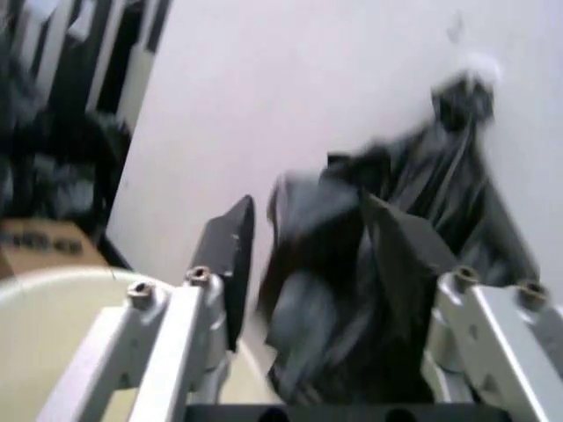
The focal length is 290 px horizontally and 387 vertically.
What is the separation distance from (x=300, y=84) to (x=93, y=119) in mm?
745

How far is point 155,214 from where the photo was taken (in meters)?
0.750

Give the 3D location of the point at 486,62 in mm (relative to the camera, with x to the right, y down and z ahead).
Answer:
(302, -164, 411)

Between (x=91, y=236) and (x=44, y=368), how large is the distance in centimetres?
64.3

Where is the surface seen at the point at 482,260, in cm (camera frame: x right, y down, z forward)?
(25.6, 4.4, 35.5)

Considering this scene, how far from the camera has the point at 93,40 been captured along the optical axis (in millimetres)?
1051

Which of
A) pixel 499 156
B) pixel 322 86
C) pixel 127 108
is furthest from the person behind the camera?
pixel 127 108

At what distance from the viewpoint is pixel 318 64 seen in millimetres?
549

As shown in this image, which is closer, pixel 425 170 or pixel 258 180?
pixel 425 170

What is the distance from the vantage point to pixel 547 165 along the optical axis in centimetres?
36.7

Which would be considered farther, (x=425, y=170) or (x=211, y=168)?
(x=211, y=168)

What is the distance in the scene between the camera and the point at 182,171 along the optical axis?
0.712m

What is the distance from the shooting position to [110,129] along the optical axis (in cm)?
94.5

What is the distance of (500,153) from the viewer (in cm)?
39.3

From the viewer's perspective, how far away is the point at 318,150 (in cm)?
53.3

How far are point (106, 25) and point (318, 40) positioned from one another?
938 millimetres

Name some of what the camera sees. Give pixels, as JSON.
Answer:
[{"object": "garbage bag", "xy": [352, 264]}]

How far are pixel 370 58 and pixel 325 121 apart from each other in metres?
0.112
